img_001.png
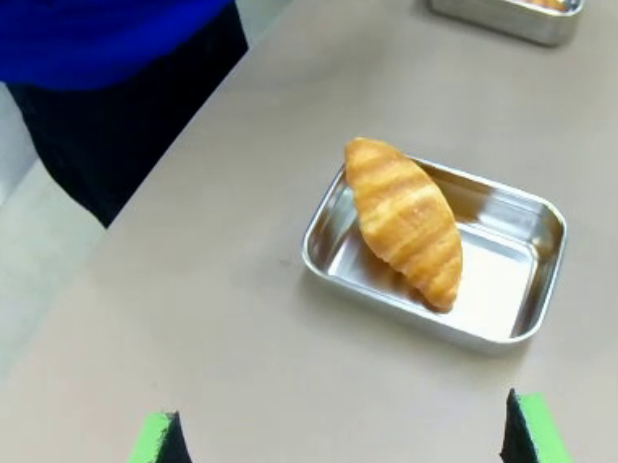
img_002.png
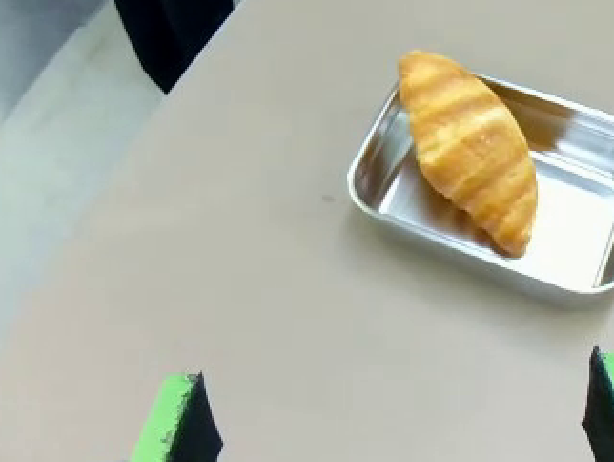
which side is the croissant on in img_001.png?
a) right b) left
a

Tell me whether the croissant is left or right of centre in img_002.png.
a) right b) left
a

